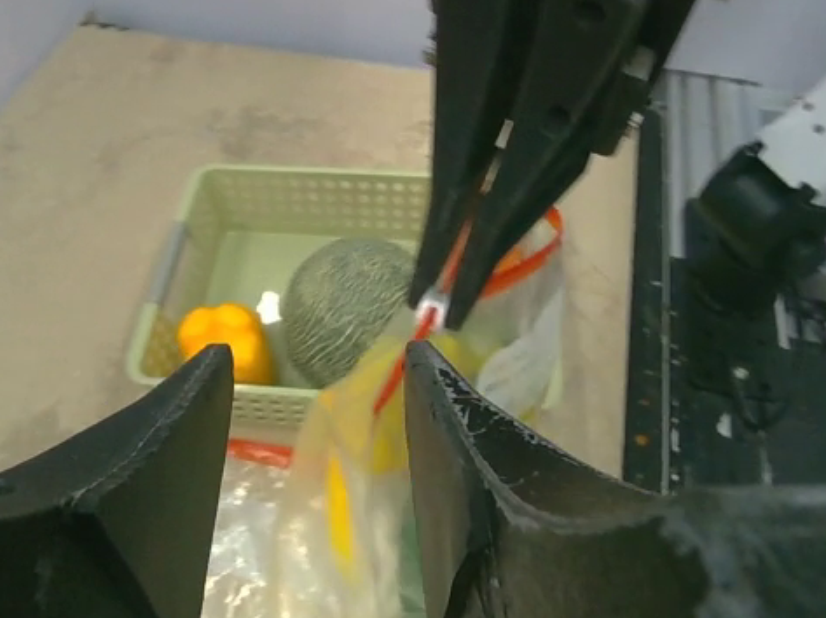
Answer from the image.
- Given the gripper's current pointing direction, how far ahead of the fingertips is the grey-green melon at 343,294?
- 7.8 in
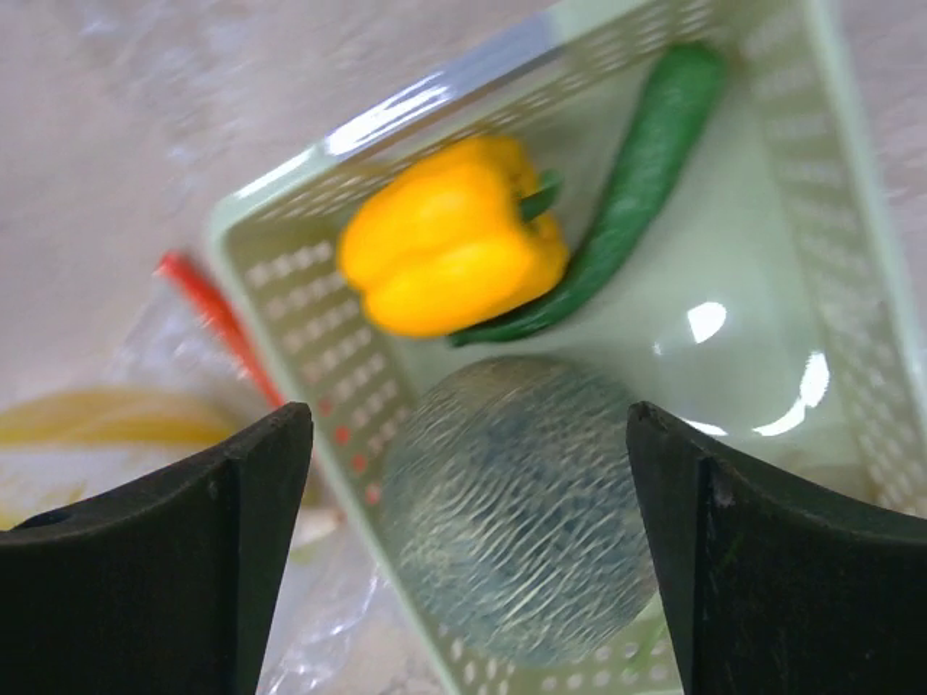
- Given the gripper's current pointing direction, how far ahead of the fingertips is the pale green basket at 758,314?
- 3.4 in
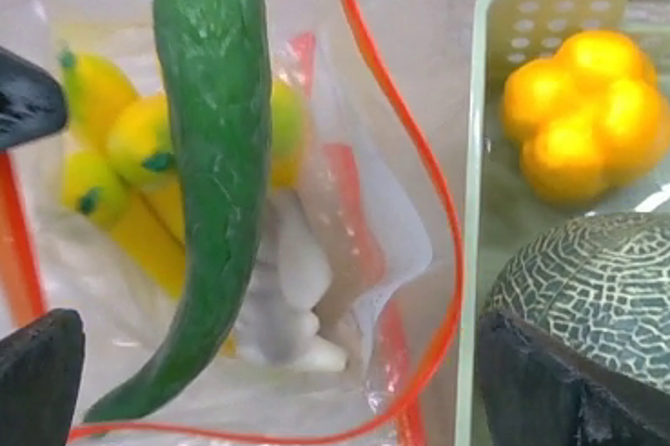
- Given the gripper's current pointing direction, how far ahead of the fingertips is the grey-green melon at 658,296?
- 2.2 in
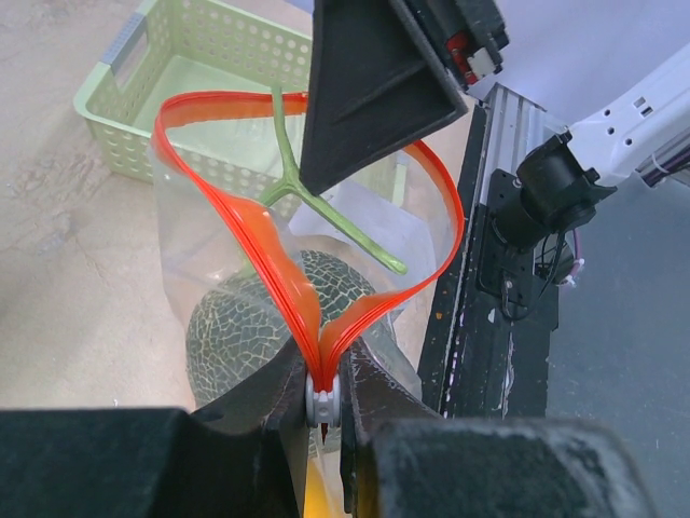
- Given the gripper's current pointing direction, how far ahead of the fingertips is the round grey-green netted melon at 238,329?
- 1.0 in
